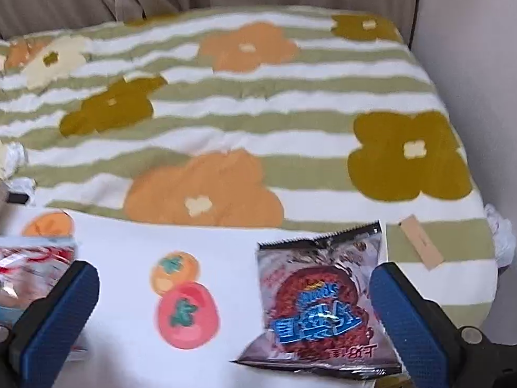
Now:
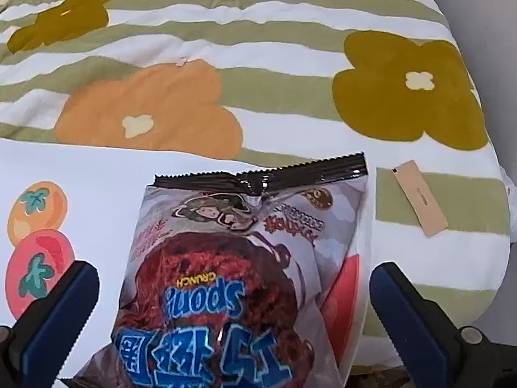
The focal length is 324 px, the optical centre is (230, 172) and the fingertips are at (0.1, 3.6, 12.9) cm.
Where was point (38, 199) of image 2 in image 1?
[174, 263]
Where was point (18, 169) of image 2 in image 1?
[141, 241]
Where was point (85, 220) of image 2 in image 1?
[215, 273]
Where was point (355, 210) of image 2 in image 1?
[377, 251]
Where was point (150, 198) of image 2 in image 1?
[265, 256]
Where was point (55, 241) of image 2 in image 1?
[196, 289]
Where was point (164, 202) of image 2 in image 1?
[277, 257]
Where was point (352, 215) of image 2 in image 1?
[376, 254]
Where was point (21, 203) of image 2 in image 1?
[160, 267]
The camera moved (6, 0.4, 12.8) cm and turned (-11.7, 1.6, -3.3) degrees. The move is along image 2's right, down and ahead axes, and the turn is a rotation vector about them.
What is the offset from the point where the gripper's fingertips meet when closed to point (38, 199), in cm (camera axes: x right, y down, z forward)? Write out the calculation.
Same point in image 1: (174, 263)
Lens distortion: too large to triangulate
Depth ≈ 18.3 cm
Right of the camera ≈ -12.5 cm
Down from the camera ≈ 1.7 cm
Offset = (right, down, depth) − fingertips = (-12.5, 1.7, 18.3) − (0.1, 3.6, 12.9) = (-12.6, -1.9, 5.4) cm
Is that point where the fingertips would close? no
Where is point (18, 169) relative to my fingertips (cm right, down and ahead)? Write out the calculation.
Same point in image 1: (141, 241)
Lens distortion: too large to triangulate
Depth ≈ 19.6 cm
Right of the camera ≈ -15.2 cm
Down from the camera ≈ -0.3 cm
Offset = (right, down, depth) − fingertips = (-15.2, -0.3, 19.6) − (0.1, 3.6, 12.9) = (-15.3, -3.9, 6.7) cm
Is that point where the fingertips would close? no
